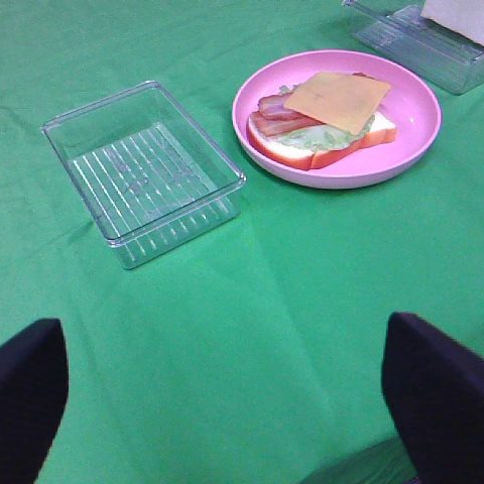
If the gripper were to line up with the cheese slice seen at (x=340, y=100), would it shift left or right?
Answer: Right!
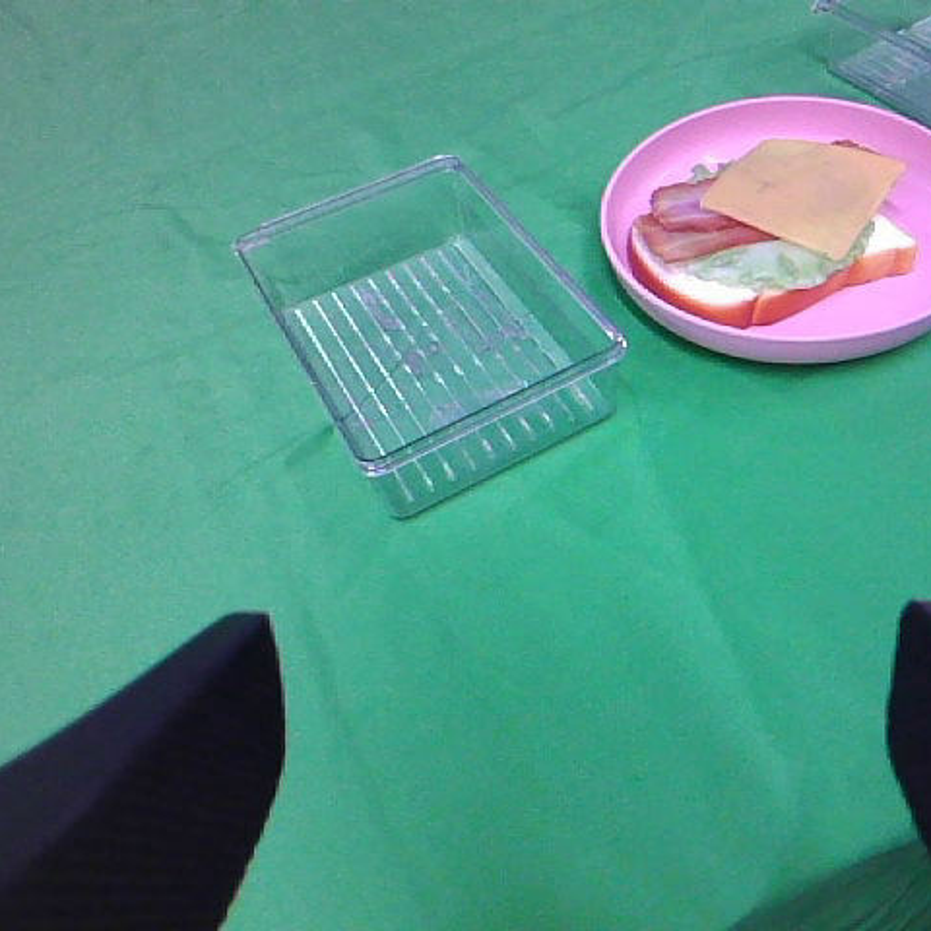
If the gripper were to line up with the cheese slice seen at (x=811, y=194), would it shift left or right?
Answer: Right!
